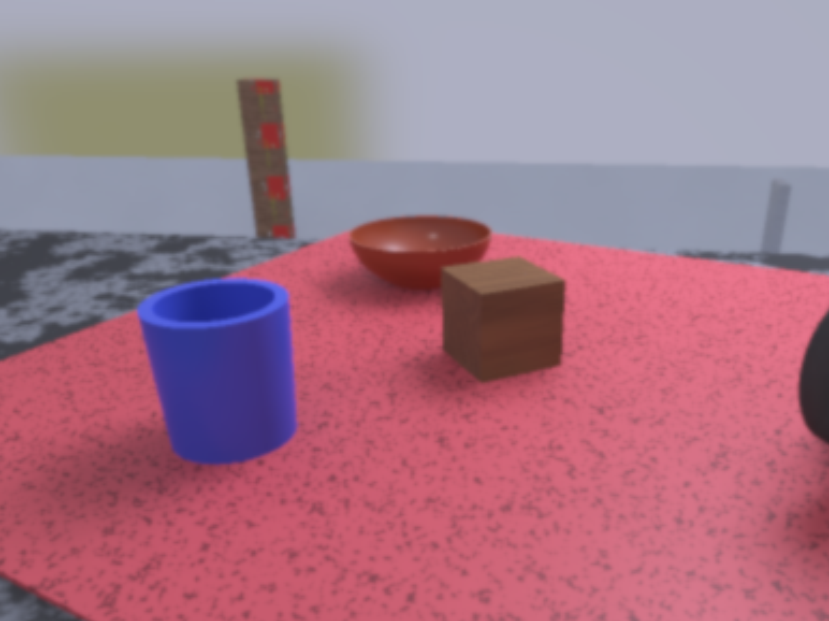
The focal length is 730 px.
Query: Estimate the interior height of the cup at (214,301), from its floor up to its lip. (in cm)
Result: 5.2
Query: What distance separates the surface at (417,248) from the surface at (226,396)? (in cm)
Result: 25.4
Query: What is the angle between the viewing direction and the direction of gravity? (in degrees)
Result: 70
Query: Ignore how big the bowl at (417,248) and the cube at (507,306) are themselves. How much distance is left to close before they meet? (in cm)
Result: 6.2
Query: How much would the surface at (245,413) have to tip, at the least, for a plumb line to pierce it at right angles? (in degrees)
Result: 87
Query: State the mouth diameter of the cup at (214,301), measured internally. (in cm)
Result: 4.4
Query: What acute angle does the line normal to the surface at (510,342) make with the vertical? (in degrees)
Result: 90
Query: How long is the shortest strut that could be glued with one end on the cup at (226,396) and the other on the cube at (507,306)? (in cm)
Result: 8.1
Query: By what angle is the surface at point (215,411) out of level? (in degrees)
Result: 87
